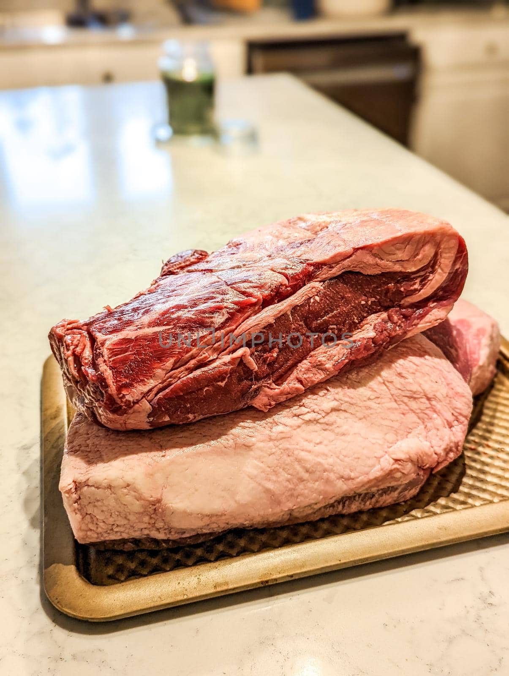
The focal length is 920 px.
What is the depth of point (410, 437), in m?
0.923
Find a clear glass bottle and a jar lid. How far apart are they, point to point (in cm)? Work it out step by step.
Clear glass bottle: pixel (189, 86), depth ≈ 146.6 cm
Jar lid: pixel (236, 135), depth ≈ 153.5 cm
Difference in the image plane ≈ 9.8 cm
Depth difference = 153.5 − 146.6 = 6.9 cm
Straight-line distance = √(difference in the image plane² + depth difference²) = √(9.8² + 6.9²) = 12.0 cm
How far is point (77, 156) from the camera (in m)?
1.446
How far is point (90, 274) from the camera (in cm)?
118.7
